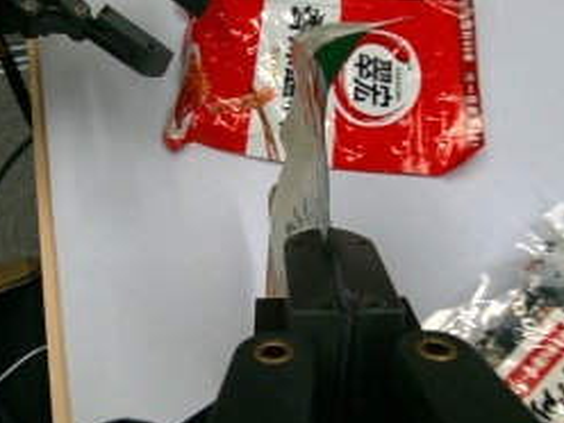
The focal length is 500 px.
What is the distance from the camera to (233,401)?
0.059m

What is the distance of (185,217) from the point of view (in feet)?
1.031

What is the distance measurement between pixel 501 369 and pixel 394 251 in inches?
3.54

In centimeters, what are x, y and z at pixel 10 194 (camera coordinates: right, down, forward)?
(-58.6, -3.6, 106.7)

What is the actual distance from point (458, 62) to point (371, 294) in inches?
12.73

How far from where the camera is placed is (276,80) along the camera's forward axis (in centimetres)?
35.1

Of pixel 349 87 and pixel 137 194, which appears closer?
pixel 137 194

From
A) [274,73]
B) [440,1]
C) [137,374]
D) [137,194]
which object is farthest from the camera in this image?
[440,1]

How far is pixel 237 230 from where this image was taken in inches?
12.20

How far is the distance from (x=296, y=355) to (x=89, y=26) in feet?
0.781

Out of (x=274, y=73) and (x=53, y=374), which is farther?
(x=274, y=73)

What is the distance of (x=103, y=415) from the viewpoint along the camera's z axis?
0.862 ft

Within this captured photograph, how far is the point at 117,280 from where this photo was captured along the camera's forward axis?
0.296 meters

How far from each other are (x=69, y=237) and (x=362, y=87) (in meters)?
0.223

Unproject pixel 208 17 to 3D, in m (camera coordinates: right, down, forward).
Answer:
(-0.053, -0.140, 0.363)

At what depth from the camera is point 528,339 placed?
25.8 cm

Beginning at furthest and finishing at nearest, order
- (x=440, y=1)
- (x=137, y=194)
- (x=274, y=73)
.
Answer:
(x=440, y=1) > (x=274, y=73) > (x=137, y=194)

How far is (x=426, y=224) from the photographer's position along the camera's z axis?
1.025 ft

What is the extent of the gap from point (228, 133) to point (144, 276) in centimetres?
10.8

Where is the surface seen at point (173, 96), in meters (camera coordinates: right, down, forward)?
(-0.077, -0.081, 0.355)

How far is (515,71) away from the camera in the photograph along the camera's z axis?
36.8cm

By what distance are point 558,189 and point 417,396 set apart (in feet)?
1.021

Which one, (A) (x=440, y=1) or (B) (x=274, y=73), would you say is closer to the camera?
(B) (x=274, y=73)
